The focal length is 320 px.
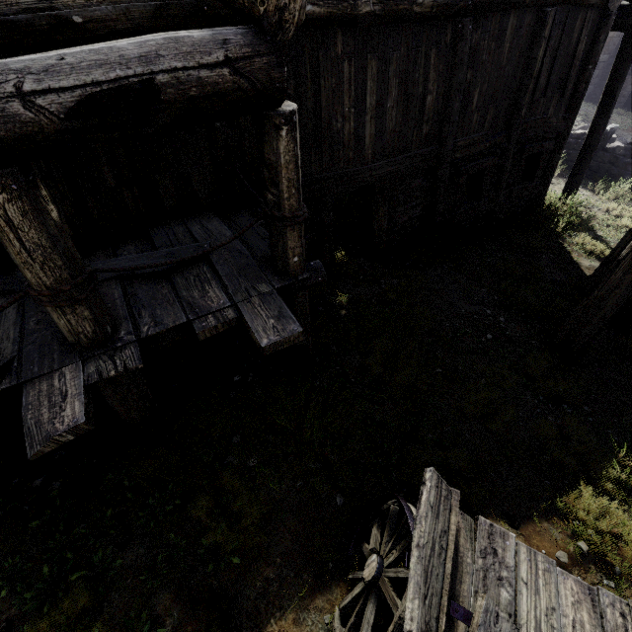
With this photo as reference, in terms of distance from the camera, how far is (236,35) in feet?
8.14

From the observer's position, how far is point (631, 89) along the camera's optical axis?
21.2 m

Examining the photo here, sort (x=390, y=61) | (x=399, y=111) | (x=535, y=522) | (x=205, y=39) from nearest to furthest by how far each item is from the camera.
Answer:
(x=205, y=39) → (x=535, y=522) → (x=390, y=61) → (x=399, y=111)

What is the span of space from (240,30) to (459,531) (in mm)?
4442

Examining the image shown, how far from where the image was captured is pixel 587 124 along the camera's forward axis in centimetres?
1703

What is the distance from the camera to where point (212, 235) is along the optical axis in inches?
181

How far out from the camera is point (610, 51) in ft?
68.7

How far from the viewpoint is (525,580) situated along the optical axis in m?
2.46

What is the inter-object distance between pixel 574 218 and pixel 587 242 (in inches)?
39.0

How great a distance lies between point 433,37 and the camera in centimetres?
560

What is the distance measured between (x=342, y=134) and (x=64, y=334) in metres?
5.22

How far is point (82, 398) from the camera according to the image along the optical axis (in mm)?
2795

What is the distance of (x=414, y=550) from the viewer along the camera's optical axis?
82.5 inches

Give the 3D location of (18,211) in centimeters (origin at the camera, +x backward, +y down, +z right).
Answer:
(-235, -77, -221)

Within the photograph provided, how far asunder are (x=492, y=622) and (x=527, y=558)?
2.21ft

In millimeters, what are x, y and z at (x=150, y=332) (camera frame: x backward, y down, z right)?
(-3350, 173, -1753)

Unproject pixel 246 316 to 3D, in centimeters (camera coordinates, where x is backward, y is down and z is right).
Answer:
(-353, 1, -78)

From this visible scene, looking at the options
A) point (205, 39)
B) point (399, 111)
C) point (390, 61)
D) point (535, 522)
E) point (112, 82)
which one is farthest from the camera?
point (399, 111)

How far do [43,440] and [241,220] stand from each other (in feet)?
12.1

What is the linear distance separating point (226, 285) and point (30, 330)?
2.11 m

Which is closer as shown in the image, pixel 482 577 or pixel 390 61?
pixel 482 577

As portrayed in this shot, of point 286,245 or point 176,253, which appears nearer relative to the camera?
point 286,245

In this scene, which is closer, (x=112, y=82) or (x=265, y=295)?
(x=112, y=82)
